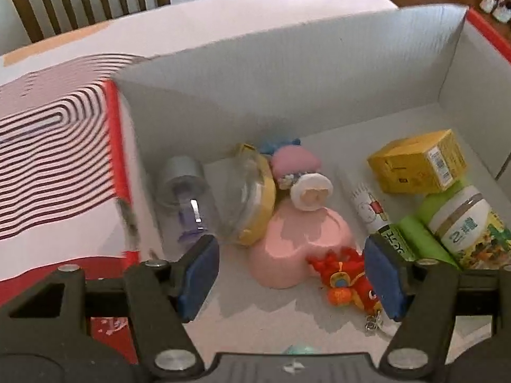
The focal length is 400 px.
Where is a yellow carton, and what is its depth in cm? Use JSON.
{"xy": [427, 162], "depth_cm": 23.8}
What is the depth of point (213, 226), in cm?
26.9
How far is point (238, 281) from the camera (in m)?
0.253
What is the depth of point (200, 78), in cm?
25.1
